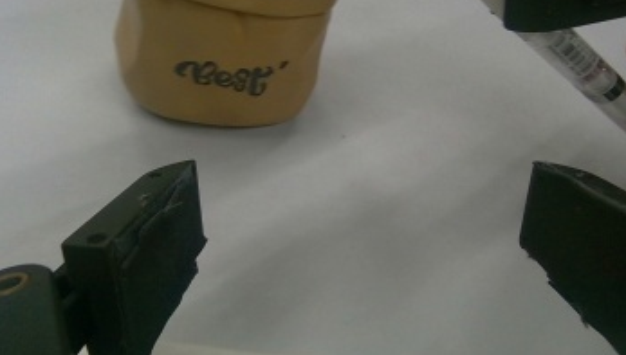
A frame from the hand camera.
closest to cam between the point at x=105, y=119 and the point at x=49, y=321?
the point at x=49, y=321
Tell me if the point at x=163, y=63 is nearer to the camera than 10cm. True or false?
false
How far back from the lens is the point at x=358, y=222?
16.1cm
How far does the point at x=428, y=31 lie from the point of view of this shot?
25.9cm
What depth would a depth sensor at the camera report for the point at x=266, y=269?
14.1cm
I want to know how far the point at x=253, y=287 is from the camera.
13.6cm
